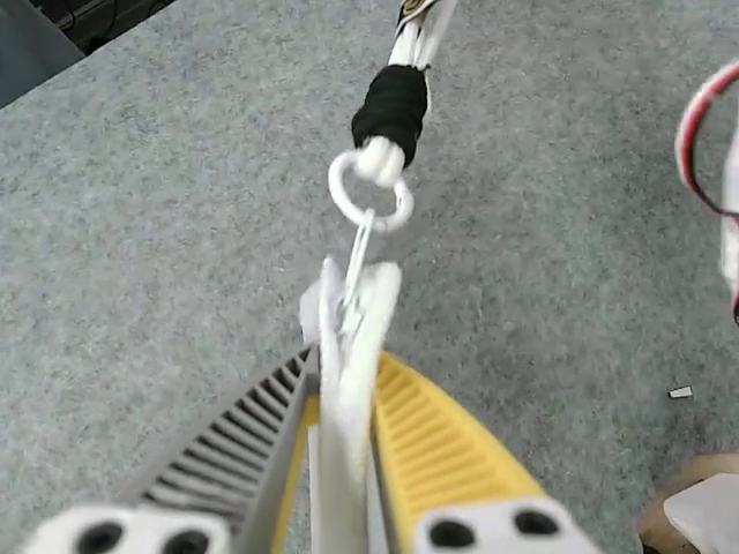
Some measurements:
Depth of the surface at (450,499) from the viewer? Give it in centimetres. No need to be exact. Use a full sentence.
The surface at (450,499) appears at a camera distance of 9 centimeters.
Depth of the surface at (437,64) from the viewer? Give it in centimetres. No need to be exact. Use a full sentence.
The surface at (437,64) appears at a camera distance of 44 centimeters.
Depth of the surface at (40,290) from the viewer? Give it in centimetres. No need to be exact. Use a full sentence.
The surface at (40,290) appears at a camera distance of 38 centimeters.
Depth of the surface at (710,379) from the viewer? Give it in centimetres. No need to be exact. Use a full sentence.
The surface at (710,379) appears at a camera distance of 34 centimeters.
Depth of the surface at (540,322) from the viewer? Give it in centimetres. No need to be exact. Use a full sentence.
The surface at (540,322) appears at a camera distance of 35 centimeters.
